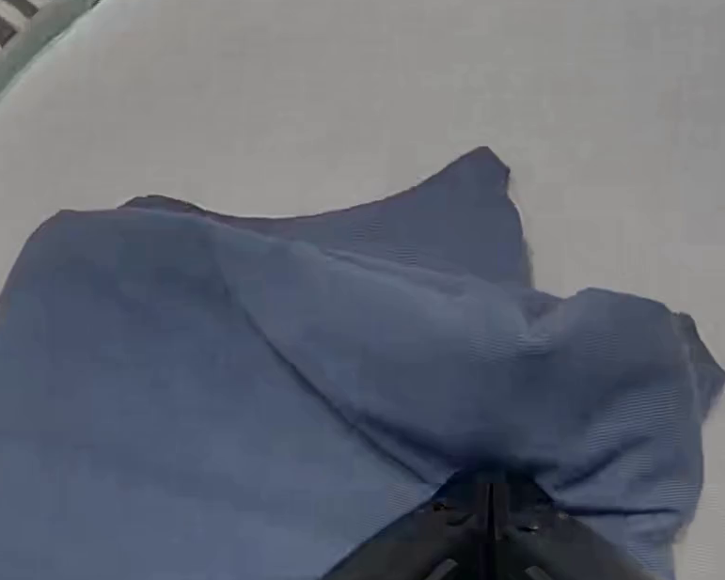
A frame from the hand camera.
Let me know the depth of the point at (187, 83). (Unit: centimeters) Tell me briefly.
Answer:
The point at (187, 83) has a depth from the camera of 31.6 centimeters.
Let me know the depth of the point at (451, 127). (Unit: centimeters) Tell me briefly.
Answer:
The point at (451, 127) has a depth from the camera of 18.6 centimeters.
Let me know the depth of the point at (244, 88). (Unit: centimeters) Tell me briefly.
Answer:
The point at (244, 88) has a depth from the camera of 27.4 centimeters.
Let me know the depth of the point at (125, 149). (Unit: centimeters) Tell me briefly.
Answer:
The point at (125, 149) has a depth from the camera of 29.8 centimeters.
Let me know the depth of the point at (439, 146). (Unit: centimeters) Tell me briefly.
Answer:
The point at (439, 146) has a depth from the camera of 18.3 centimeters.
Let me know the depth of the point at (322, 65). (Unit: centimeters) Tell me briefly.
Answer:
The point at (322, 65) has a depth from the camera of 25.3 centimeters.
